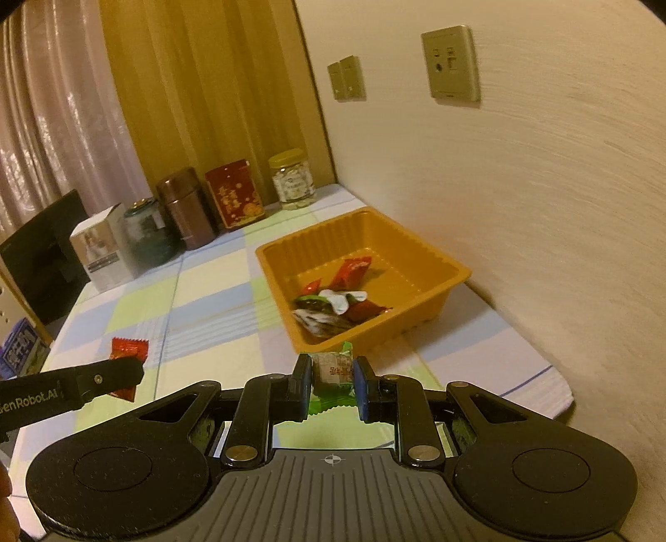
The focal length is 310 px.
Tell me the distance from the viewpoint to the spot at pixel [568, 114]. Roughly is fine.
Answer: About 0.16 meters.
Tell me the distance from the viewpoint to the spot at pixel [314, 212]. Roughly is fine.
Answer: About 0.74 meters.
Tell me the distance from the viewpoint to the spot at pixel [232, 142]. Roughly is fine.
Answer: About 0.73 meters.
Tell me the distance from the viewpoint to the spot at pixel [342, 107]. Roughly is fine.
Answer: About 0.61 meters.
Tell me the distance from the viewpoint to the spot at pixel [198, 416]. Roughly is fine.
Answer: About 0.07 meters.
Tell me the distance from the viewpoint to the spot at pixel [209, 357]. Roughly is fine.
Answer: About 0.42 meters.
